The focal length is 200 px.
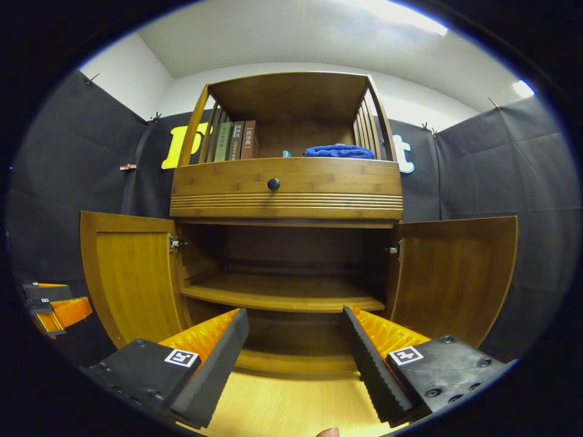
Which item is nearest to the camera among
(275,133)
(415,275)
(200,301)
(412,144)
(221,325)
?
(221,325)

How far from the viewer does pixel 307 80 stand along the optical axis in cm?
50.3

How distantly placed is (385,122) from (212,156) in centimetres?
54.8

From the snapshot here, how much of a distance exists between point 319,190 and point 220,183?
0.217 metres

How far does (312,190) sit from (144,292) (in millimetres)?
425

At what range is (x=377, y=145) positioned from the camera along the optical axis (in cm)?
53.1

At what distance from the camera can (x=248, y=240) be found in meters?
0.783

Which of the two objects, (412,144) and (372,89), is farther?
(412,144)

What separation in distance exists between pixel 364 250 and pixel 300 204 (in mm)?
408

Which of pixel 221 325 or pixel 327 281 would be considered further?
pixel 327 281

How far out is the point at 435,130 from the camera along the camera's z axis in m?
1.044

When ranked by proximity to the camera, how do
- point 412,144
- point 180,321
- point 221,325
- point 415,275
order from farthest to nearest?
point 412,144 > point 180,321 > point 415,275 > point 221,325

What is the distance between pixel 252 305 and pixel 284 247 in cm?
38.3

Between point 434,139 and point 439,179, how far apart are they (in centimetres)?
37.8

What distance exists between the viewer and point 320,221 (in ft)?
1.295

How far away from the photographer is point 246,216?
0.392 meters

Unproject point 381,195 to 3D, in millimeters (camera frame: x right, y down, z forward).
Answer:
(191, -58, 382)

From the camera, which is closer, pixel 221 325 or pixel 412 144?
pixel 221 325

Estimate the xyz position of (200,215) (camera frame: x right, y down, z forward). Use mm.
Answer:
(-201, -9, 398)

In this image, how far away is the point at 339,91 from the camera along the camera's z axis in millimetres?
557

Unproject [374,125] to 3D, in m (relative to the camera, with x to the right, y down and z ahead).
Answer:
(0.281, -0.360, 0.551)

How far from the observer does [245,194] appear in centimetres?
39.8

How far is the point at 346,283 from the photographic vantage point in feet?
1.948
